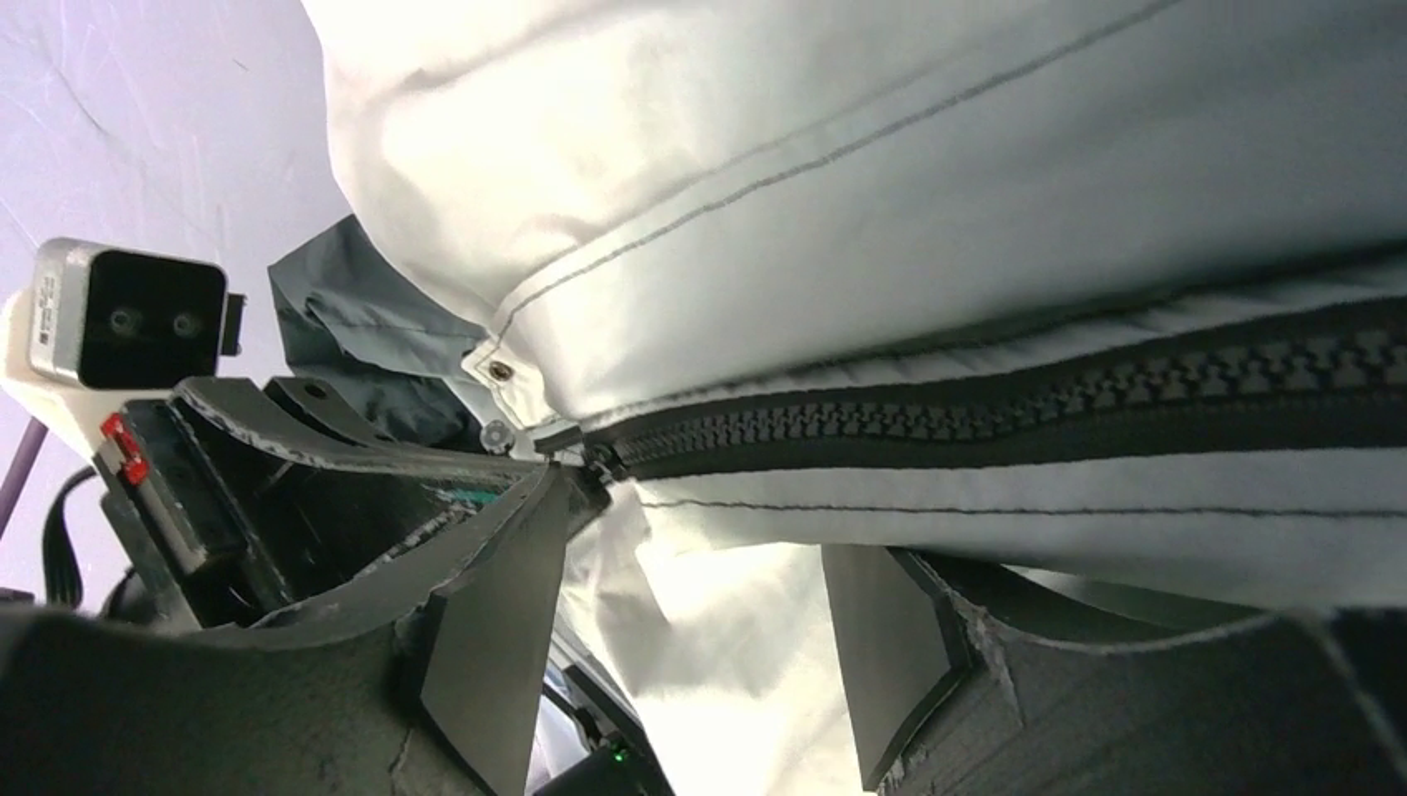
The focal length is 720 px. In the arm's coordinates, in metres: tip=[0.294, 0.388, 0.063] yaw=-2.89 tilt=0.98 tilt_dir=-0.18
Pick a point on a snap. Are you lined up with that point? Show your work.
Snap: pixel (498, 370)
Spot straight below the gripper: (697, 478)
Offset right in the image ≈ -0.197 m
Offset up in the image ≈ -0.068 m, after correcting for the viewing angle (in raw pixels, the point is above the landing spot)
Image right, in the arm's axes = (cos(yaw), sin(yaw)) = (cos(-2.89), sin(-2.89)) = (-0.969, -0.249)
Image up, in the arm's axes = (-sin(yaw), cos(yaw)) = (0.249, -0.969)
Move = offset right * image right + offset up * image up = -0.197 * (-0.969, -0.249) + (-0.068) * (0.249, -0.969) = (0.174, 0.115) m
Goal = tip + move = (0.294, 0.388) + (0.174, 0.115) = (0.468, 0.503) m
Length of the move = sqrt(0.174^2 + 0.115^2) = 0.209 m
Lined up (within 0.02 m)? 0.209 >= 0.02, so no
